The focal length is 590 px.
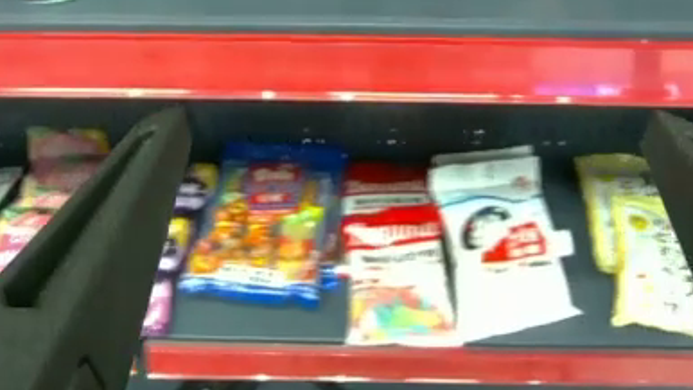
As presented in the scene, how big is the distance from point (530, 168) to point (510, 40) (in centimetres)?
43.6

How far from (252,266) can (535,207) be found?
353 mm

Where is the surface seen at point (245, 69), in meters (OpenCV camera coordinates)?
(-0.062, -0.078, 0.366)

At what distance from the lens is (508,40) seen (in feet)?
1.14

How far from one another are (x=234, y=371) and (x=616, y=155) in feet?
1.93

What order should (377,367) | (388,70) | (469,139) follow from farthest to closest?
(469,139), (377,367), (388,70)

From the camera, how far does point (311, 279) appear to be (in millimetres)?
697

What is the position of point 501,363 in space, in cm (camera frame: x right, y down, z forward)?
(17.8, 19.1, 67.5)

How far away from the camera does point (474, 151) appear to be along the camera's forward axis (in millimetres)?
804

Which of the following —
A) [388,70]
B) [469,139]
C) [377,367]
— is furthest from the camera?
[469,139]

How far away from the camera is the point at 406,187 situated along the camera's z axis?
0.78 metres

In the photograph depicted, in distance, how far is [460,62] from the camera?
0.35 m

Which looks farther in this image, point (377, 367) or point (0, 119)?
point (0, 119)

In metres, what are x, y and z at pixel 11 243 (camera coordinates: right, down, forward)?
(-0.411, 0.059, 0.752)

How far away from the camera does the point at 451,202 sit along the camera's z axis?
73.3 centimetres

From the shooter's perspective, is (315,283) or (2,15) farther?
(315,283)

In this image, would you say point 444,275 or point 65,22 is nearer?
point 65,22

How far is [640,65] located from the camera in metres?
0.35

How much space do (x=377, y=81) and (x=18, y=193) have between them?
2.260 ft

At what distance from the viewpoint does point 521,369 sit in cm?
67.7

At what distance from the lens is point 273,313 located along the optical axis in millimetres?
694

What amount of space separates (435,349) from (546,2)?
42.5 centimetres

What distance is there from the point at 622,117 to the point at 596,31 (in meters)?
0.49
